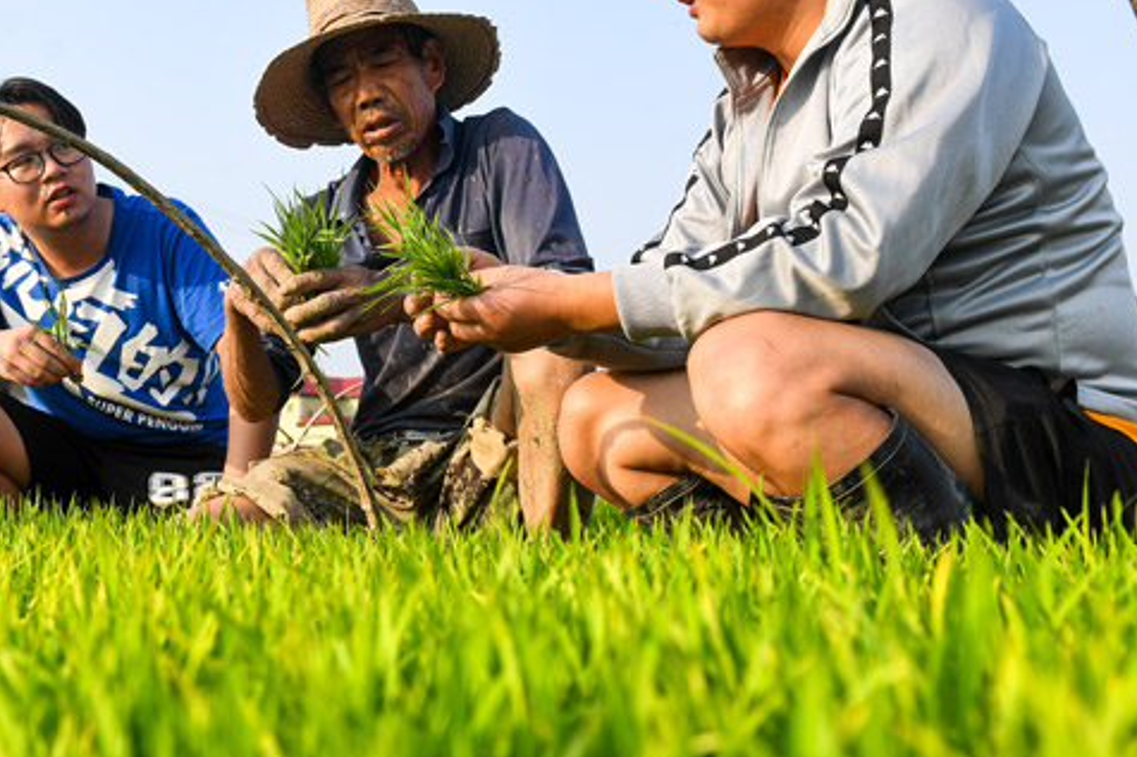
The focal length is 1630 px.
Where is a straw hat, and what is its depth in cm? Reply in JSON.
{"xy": [357, 10], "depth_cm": 212.8}
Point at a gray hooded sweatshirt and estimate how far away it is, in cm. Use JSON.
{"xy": [904, 194], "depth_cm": 136.1}
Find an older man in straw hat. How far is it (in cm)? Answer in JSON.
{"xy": [452, 185], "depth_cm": 216.4}
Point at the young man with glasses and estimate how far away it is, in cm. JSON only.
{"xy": [851, 228], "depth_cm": 138.5}
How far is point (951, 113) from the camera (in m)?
1.375
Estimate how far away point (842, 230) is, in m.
1.385
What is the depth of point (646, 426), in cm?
162.3
